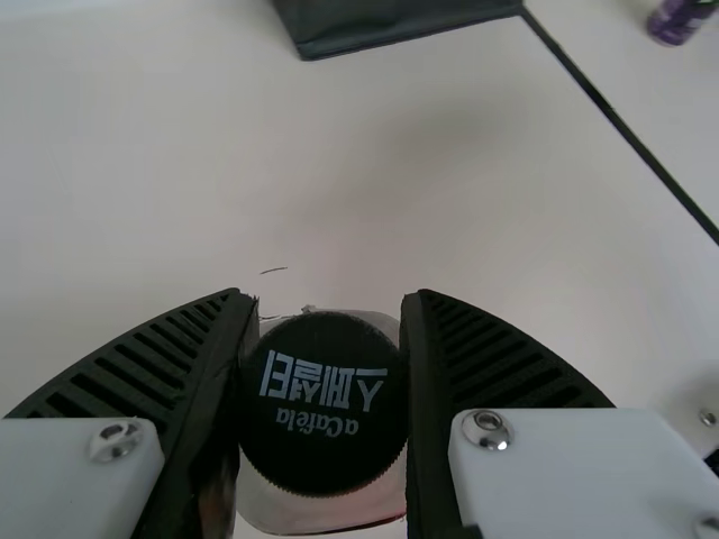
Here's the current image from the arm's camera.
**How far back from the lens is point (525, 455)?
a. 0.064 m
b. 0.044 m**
a

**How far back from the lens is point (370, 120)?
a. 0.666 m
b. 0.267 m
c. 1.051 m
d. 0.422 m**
d

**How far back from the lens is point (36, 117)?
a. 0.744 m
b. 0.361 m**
b

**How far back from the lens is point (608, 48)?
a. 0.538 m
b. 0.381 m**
a

